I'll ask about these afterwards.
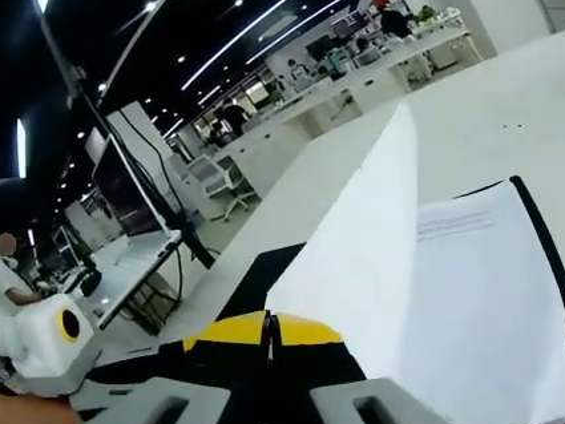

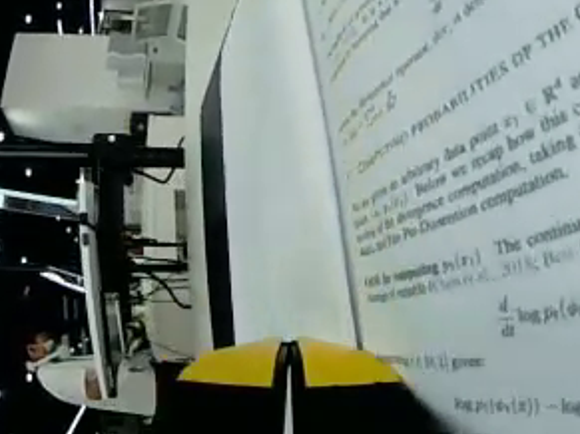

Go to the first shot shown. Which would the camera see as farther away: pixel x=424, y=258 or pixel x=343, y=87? pixel x=343, y=87
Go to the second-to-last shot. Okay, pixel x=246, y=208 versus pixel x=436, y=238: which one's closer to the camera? pixel x=436, y=238
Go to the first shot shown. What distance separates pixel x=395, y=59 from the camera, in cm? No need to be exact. 208
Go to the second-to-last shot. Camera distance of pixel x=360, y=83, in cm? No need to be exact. 213
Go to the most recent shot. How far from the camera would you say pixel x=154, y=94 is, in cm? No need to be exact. 397
